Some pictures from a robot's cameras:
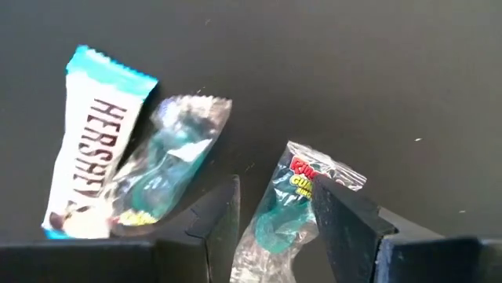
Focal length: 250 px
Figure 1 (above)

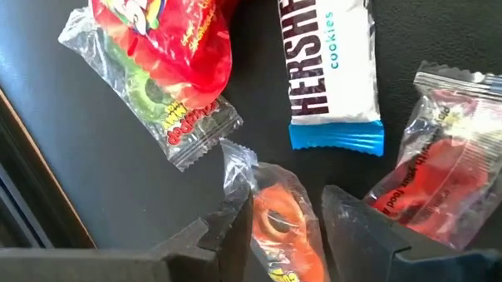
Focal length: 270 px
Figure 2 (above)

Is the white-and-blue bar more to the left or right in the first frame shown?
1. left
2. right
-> 1
